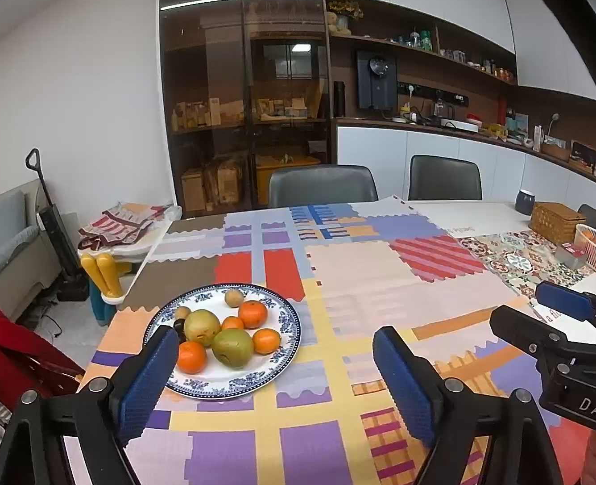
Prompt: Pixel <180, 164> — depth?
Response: 51.9 in

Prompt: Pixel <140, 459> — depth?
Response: 6.9 in

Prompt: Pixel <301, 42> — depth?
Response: 45.9 in

